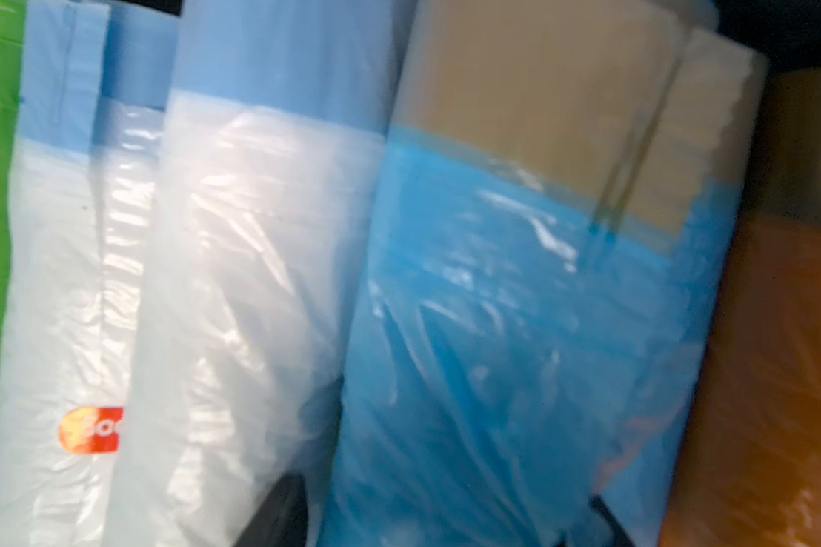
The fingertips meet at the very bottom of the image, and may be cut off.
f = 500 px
[request] I'm trying to aim at the roll at 300,1 — tell me the sideways and up/down shift.
[reply] 22 millimetres to the left; 83 millimetres up
[request] How far does the hand need to go straight ahead to be even with the roll at 300,1?
[reply] 26 millimetres
